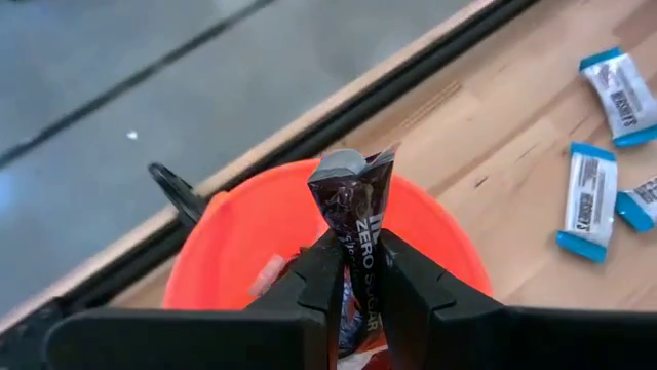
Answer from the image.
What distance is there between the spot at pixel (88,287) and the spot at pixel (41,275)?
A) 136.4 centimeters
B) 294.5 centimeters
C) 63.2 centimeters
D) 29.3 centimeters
A) 136.4 centimeters
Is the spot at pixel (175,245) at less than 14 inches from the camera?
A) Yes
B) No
A) Yes
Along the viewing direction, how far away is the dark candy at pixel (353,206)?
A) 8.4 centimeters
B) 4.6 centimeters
A) 8.4 centimeters
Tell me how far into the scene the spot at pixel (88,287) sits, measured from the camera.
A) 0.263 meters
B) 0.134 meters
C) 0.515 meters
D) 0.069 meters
A) 0.263 meters
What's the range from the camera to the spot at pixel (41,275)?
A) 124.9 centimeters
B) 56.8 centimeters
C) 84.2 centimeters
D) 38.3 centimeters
A) 124.9 centimeters
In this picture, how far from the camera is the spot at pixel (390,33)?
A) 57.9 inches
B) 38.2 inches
A) 57.9 inches
